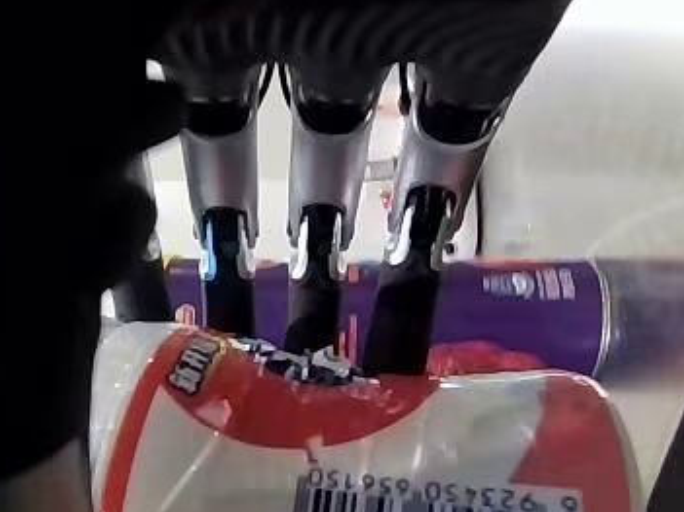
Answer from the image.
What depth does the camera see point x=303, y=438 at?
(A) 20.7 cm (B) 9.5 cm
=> B
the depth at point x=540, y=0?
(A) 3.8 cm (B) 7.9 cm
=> B
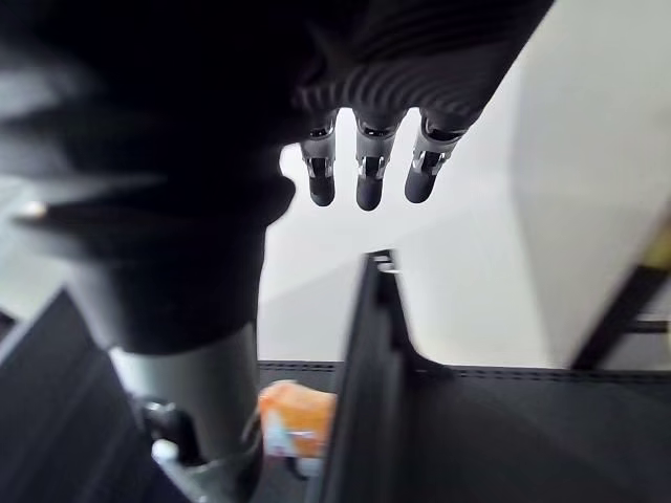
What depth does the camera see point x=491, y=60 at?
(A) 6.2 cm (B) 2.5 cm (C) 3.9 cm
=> A
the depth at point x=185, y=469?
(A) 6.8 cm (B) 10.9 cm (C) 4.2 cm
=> B
